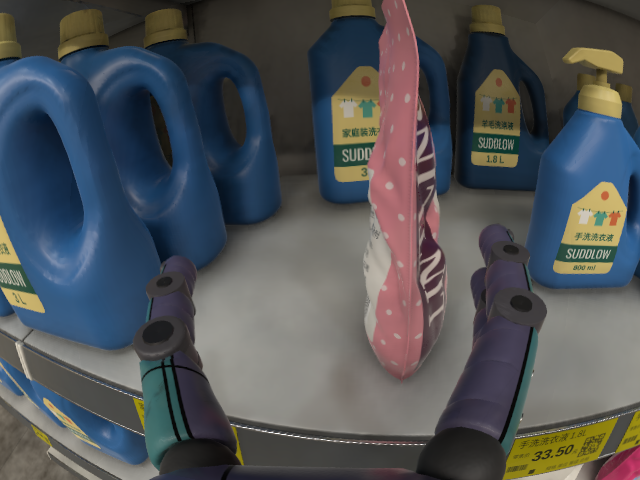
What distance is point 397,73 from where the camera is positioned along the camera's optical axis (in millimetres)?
122

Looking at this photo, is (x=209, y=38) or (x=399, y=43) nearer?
(x=399, y=43)

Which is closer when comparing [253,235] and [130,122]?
[130,122]

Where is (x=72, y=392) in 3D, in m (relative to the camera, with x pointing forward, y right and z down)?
(0.218, -0.239, 0.147)

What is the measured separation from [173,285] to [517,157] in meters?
0.555

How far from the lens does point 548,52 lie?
43.4cm

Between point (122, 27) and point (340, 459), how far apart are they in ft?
2.767

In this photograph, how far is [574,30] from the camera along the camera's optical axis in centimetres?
39.3

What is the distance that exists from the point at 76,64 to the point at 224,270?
302mm

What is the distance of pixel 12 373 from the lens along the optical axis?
46.2cm

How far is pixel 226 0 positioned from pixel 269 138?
0.365m

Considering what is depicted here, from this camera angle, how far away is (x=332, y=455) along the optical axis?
0.169 metres

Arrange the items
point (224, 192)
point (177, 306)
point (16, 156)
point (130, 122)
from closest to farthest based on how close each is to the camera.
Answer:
point (177, 306)
point (16, 156)
point (130, 122)
point (224, 192)

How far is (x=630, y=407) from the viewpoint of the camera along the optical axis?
0.133 m

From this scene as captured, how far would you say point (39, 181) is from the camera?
0.643ft

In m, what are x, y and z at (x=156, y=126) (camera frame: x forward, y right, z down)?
(0.389, -0.229, -0.159)

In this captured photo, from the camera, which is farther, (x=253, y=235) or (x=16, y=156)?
(x=253, y=235)

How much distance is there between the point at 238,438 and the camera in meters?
0.181

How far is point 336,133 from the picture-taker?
1.399ft

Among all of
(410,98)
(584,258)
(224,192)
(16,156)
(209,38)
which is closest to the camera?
(410,98)

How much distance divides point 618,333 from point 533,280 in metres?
0.109

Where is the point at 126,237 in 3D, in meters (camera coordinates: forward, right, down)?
(0.227, -0.157, -0.002)

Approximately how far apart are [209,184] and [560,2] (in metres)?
0.720
